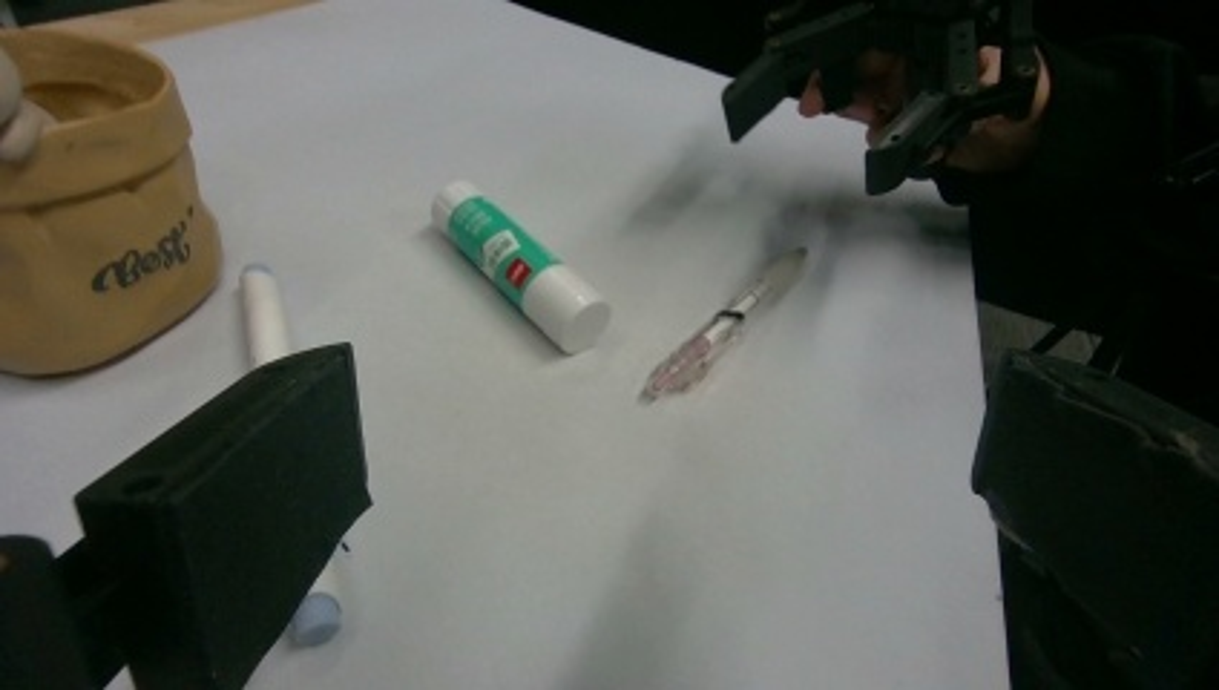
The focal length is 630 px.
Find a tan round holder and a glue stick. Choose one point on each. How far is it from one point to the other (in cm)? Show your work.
Tan round holder: pixel (107, 222), depth ≈ 17.8 cm
Glue stick: pixel (553, 294), depth ≈ 23.8 cm
Gap in the image plane ≈ 12.4 cm
Depth gap = 23.8 - 17.8 = 6.0 cm
Total distance = sqrt(gap in the image plane^2 + depth gap^2) = sqrt(12.4^2 + 6.0^2) = 13.8 cm
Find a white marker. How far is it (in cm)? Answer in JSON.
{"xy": [314, 625], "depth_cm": 15.0}
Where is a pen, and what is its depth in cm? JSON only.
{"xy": [679, 372], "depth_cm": 24.9}
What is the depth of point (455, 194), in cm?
27.3
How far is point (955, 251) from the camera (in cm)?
38.6
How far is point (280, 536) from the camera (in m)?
0.069
